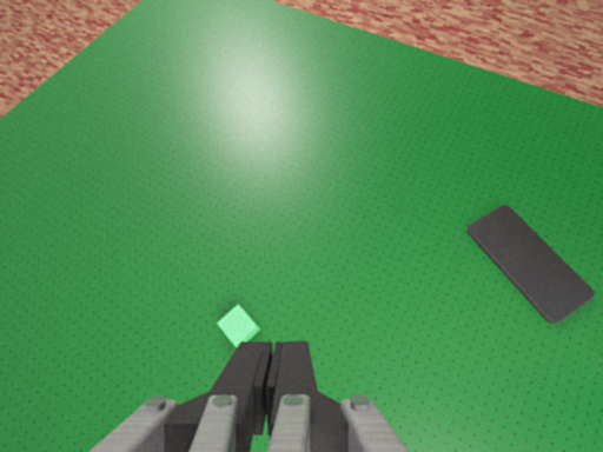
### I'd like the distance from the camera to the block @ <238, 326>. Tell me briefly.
It's about 38.6 cm away.

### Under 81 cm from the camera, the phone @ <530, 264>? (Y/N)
Y.

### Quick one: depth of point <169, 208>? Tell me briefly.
Depth: 48.5 cm.

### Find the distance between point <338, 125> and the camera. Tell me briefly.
Around 52.8 cm.

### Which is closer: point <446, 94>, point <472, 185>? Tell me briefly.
It's point <472, 185>.

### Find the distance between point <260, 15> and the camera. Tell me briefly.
Maybe 65.6 cm.

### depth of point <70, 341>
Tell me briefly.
I'd say 41.4 cm.

